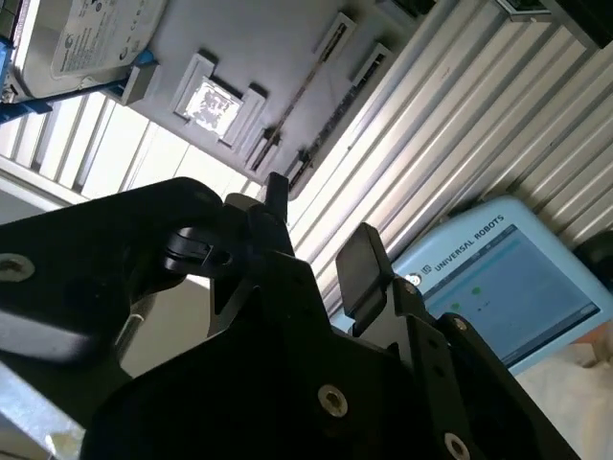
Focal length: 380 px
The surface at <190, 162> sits 35.6 centimetres from the camera.
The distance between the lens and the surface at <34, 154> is 35.2 centimetres.
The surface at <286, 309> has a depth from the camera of 8.0 centimetres.
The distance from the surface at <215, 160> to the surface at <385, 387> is 31.3 centimetres.
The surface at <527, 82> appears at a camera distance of 32.2 centimetres.
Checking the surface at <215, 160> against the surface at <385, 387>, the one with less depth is the surface at <385, 387>.
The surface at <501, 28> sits 30.1 centimetres from the camera.
